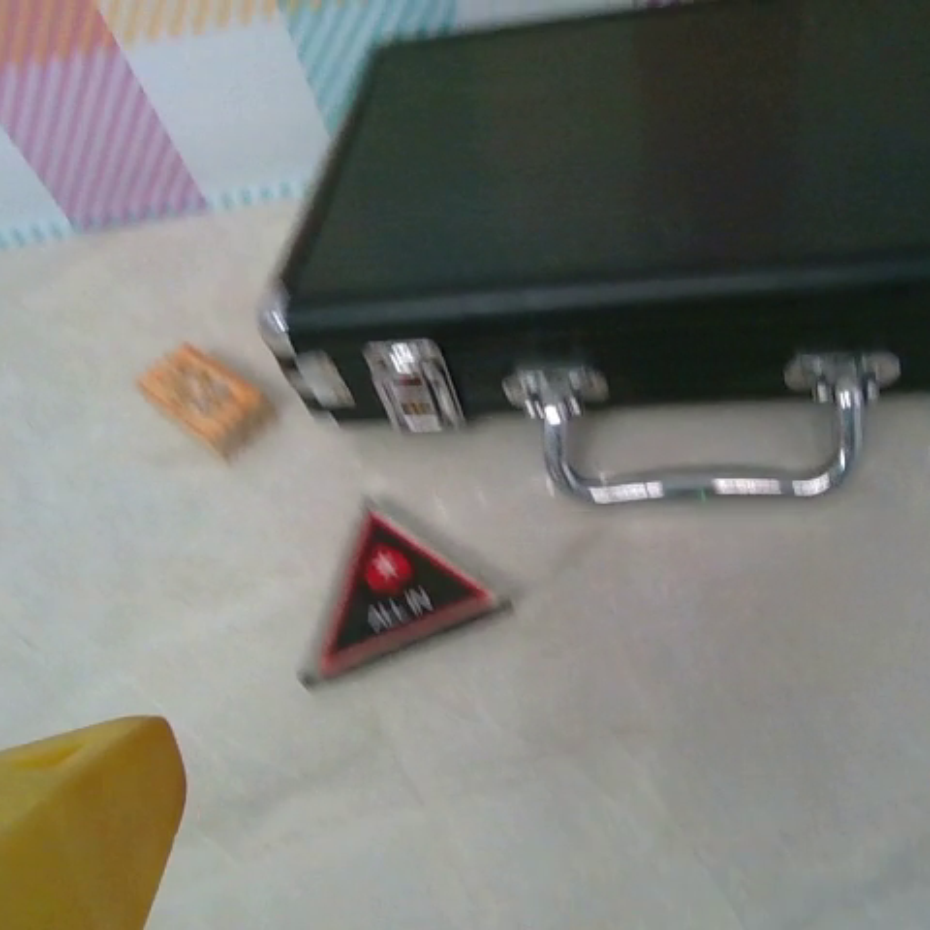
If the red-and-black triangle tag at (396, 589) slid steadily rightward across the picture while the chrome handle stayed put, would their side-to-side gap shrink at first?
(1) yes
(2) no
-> (1)
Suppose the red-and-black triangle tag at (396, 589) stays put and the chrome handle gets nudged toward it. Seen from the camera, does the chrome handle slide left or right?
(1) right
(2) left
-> (2)
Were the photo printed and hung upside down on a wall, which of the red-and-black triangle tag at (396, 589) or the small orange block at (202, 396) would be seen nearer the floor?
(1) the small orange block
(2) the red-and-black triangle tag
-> (1)
